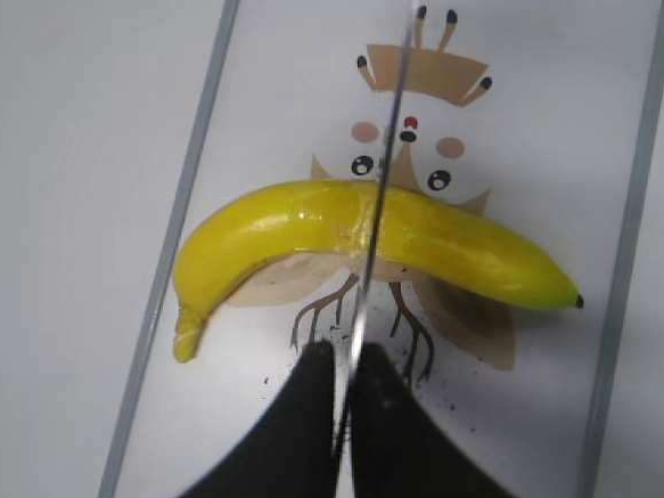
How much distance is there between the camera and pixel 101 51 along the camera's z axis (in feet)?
0.984

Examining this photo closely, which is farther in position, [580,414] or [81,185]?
[81,185]

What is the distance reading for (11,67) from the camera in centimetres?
30.5

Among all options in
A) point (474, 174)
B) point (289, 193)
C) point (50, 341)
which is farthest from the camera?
point (50, 341)

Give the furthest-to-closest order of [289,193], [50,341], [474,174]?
[50,341], [474,174], [289,193]

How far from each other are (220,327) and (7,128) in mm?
160

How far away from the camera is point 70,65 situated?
0.301 m

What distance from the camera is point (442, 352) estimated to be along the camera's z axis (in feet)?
0.876

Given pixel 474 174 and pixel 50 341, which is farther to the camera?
pixel 50 341

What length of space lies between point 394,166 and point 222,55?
0.106 metres

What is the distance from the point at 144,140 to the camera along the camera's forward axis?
0.294 m

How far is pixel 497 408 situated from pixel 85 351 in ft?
0.676

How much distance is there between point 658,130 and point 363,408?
0.246 meters

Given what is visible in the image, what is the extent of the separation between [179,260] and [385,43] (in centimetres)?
14.7

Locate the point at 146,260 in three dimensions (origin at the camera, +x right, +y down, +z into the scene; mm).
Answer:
(-96, 6, 290)

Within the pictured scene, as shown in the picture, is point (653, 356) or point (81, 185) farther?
point (81, 185)

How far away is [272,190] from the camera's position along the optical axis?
0.251 meters

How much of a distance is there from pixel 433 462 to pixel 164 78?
0.269 metres

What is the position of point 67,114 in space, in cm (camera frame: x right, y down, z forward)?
(-14.1, -7.2, 30.0)

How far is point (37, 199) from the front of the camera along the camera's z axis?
11.75 inches

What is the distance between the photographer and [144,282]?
11.37 inches

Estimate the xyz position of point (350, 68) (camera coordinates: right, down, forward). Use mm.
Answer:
(9, -91, 280)

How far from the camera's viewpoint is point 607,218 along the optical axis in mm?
265
